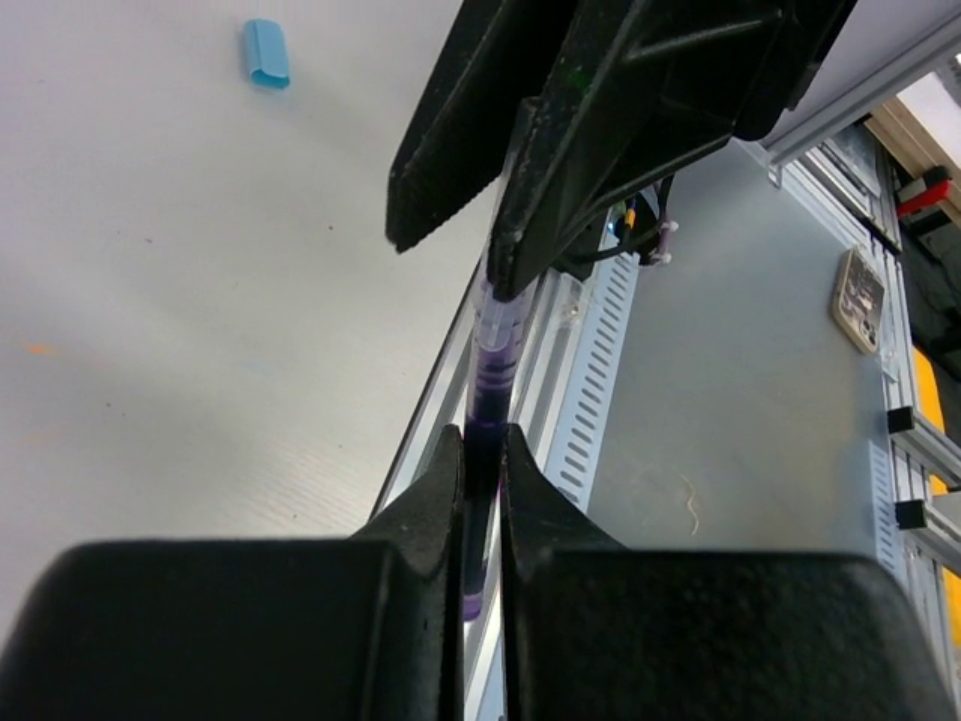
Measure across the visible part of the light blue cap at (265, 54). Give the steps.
True size: about 2.5 cm
Edge pixels: (244, 54), (287, 54)
Size in the image = 287 - 244 = 43 px
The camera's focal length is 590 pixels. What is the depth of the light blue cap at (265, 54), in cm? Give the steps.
Distance = focal length * true size / size in the image = 590 * 2.5 / 43 = 34.3 cm
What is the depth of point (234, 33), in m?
0.358
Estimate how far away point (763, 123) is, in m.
0.122
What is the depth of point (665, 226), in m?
0.523
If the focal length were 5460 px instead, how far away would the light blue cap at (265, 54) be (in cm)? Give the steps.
Distance = focal length * true size / size in the image = 5460 * 2.5 / 43 = 317.4 cm
